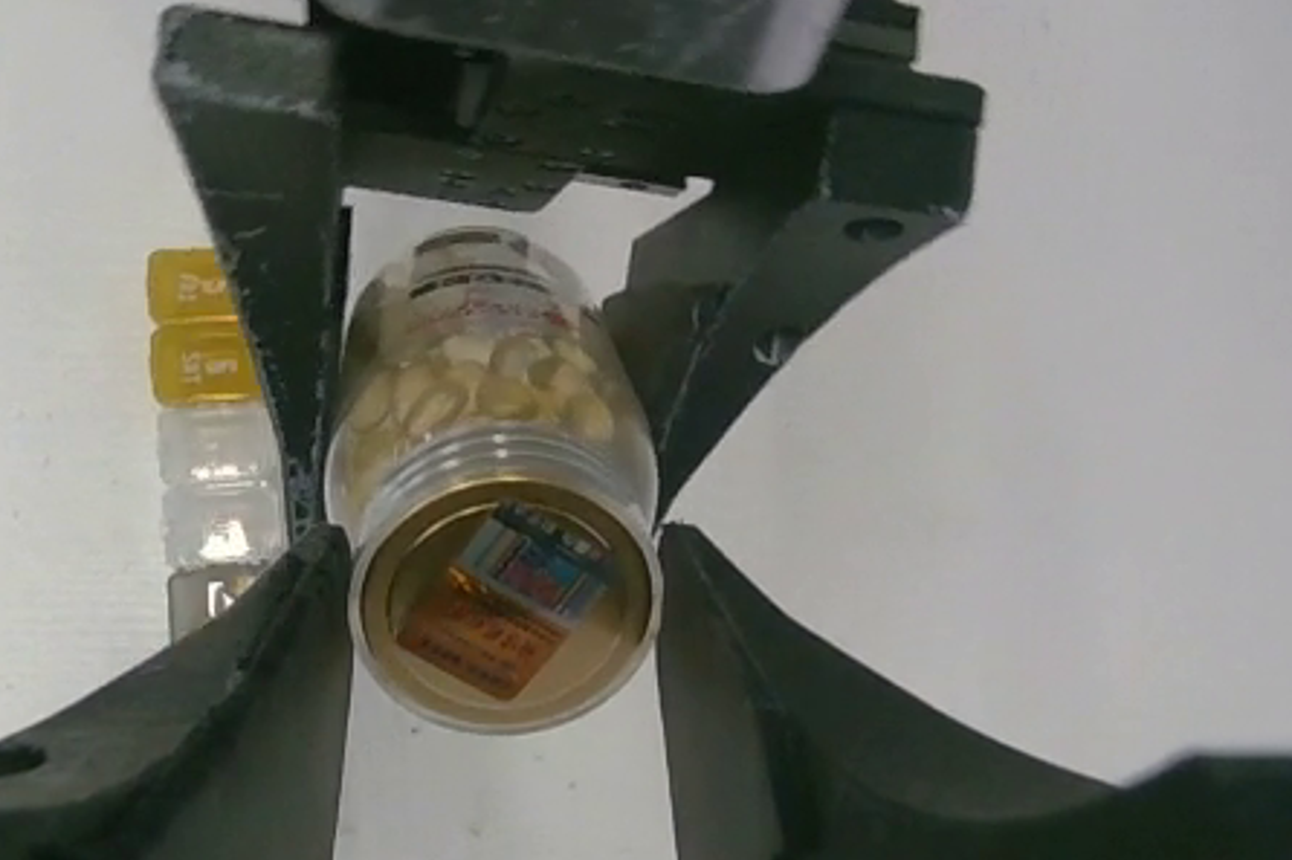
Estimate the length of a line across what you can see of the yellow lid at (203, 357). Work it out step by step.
True size ≈ 2.9 cm
Edge pixels: (200, 321), (207, 402)
Apparent size = sqrt((207 - 200)^2 + (402 - 321)^2) = 81 px
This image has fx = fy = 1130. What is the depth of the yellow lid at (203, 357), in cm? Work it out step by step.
Depth = focal length * true size / apparent size = 1130 * 2.9 / 81 = 40.5 cm
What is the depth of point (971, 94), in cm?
13.9
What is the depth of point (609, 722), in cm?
42.9
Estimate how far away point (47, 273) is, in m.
0.421
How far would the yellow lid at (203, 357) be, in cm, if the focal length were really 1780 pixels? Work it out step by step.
Depth = focal length * true size / apparent size = 1780 * 2.9 / 81 = 63.7 cm
